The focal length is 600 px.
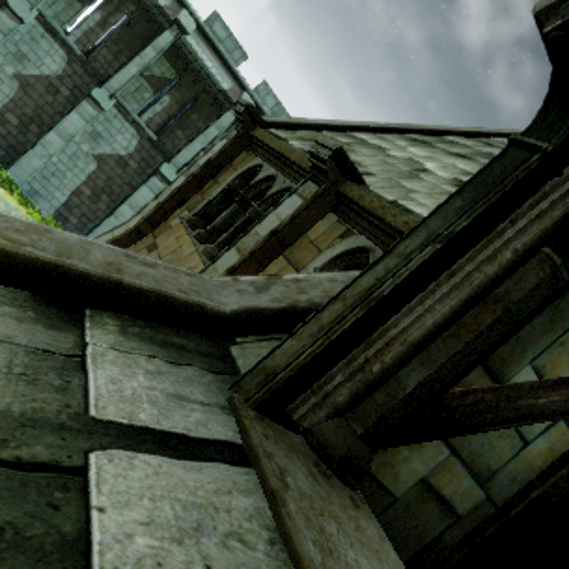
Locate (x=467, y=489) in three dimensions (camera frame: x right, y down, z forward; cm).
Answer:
(117, 132, 355)

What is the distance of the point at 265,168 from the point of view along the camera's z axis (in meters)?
11.3

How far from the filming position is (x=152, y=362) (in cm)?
295

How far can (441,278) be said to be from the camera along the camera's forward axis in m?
2.83

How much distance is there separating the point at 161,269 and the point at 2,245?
34.8 inches

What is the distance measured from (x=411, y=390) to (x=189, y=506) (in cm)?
120

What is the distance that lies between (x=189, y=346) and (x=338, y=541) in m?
1.53

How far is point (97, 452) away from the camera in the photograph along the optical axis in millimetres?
2129

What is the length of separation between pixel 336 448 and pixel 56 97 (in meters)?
26.3

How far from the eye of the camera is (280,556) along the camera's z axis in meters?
1.90

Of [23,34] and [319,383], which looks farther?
[23,34]

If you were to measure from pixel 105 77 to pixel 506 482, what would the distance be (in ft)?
85.7

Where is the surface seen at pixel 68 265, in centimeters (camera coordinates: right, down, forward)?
(-106, -6, 319)

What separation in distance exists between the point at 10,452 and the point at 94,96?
85.2ft

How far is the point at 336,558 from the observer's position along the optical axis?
200 cm

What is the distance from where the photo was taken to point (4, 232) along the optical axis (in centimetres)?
325

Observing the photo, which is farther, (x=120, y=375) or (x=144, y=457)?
(x=120, y=375)

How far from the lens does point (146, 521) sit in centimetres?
185

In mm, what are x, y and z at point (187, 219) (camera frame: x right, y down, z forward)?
(-1763, -1116, 11991)

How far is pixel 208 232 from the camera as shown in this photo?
439 inches

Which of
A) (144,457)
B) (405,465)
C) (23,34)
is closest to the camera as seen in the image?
(144,457)

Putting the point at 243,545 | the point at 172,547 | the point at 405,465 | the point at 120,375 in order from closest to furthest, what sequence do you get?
the point at 172,547 < the point at 243,545 < the point at 120,375 < the point at 405,465

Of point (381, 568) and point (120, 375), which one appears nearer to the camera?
point (381, 568)
